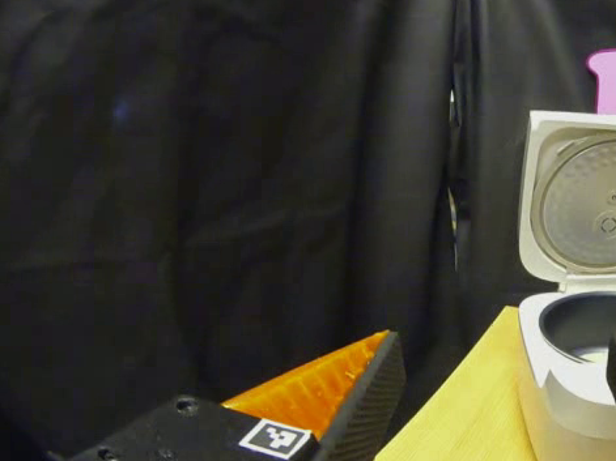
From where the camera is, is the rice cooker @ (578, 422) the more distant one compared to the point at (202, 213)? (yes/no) No
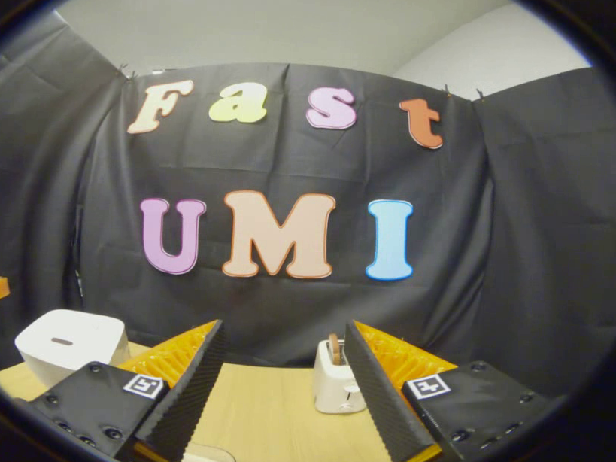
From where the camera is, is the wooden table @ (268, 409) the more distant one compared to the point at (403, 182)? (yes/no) No
